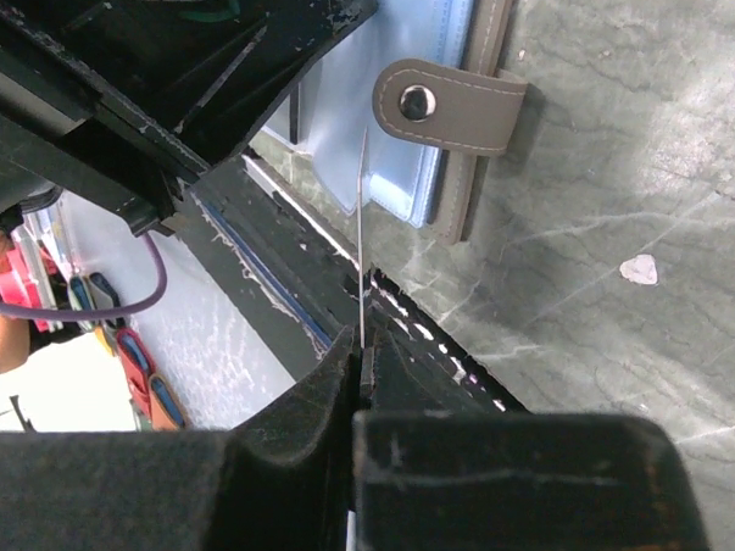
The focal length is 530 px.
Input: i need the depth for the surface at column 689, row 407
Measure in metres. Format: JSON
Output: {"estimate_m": 0.142}
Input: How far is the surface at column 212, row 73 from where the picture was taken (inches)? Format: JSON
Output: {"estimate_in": 6.3}
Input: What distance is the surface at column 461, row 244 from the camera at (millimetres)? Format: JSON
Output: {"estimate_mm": 191}
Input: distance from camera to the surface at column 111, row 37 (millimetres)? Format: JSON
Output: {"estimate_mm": 136}
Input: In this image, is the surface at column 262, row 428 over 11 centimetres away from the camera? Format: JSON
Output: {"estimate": false}
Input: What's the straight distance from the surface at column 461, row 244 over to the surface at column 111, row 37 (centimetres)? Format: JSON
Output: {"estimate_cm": 12.4}
